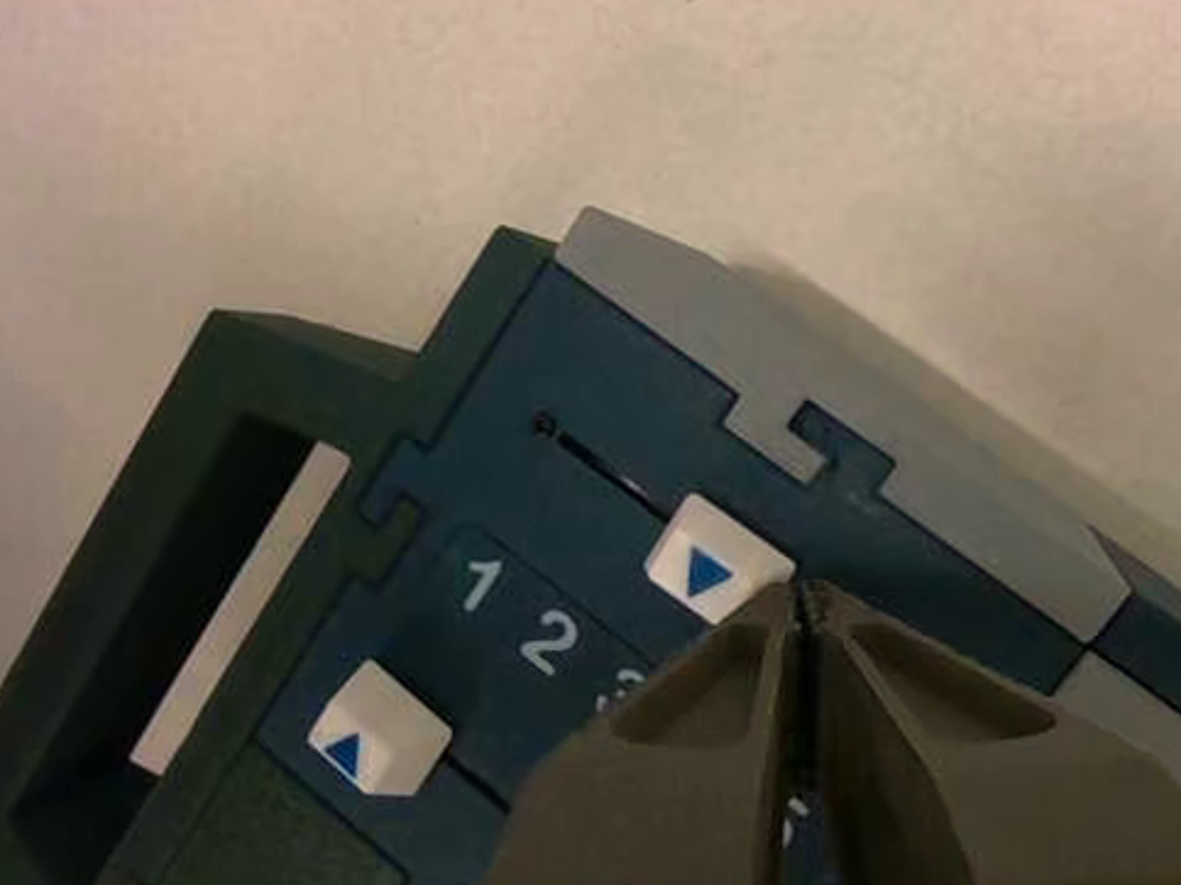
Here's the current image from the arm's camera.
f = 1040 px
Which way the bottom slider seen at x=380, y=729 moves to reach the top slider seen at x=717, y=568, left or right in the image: right.
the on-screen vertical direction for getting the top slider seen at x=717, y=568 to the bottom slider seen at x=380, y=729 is down
